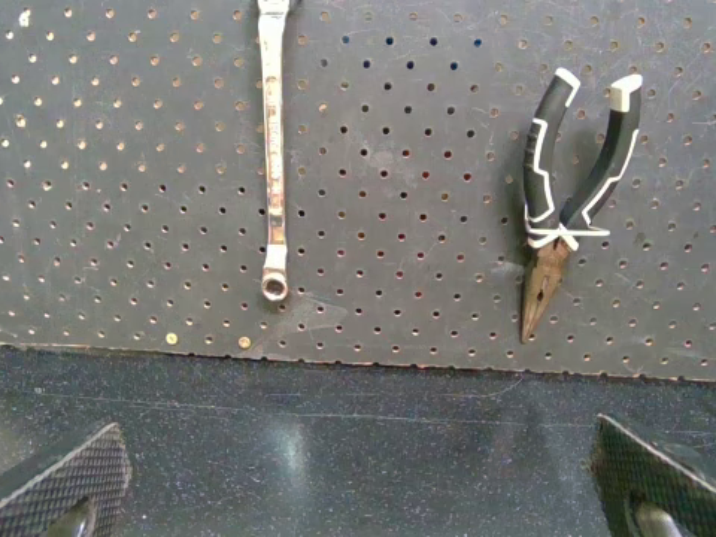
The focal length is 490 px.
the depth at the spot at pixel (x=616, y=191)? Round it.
30 cm
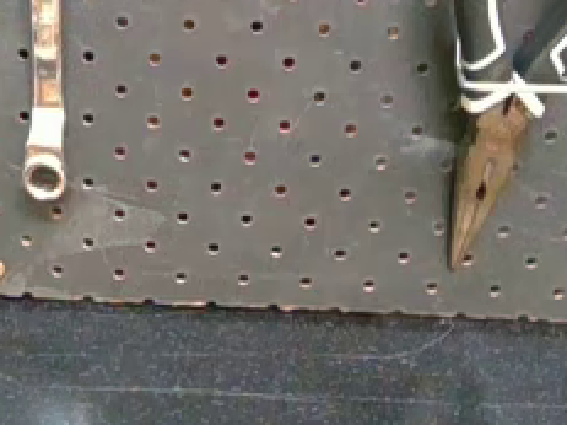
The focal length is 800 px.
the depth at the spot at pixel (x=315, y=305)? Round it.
35 cm
